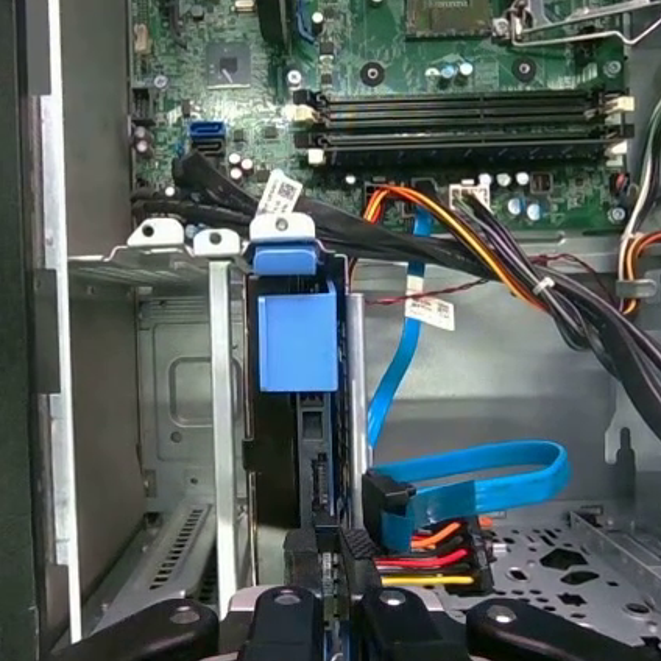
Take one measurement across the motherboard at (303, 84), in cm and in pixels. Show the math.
True size ≈ 24.5 cm
Edges: (131, 84), (624, 84)
Size in the image = 624 - 131 = 493 px
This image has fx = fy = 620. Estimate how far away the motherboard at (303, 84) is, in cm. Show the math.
Distance = focal length * true size / size in the image = 620 * 24.5 / 493 = 30.8 cm
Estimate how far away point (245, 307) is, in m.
0.173
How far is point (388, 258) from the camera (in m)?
0.257
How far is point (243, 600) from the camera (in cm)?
11.4
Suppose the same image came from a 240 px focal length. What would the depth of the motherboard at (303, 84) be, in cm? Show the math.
Distance = focal length * true size / size in the image = 240 * 24.5 / 493 = 11.9 cm
